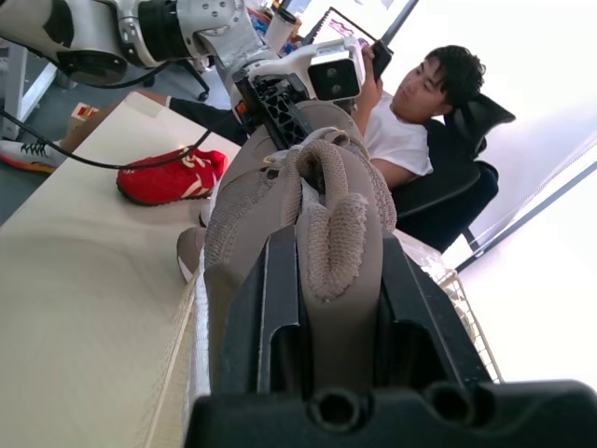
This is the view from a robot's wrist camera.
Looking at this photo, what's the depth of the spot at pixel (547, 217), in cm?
97.1 cm

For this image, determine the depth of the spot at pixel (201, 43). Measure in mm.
344 mm

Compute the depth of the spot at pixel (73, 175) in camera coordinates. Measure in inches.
18.5 in

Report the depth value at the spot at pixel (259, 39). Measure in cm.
34.7 cm

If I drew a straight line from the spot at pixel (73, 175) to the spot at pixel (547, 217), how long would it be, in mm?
1092 mm

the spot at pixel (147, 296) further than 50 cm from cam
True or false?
false

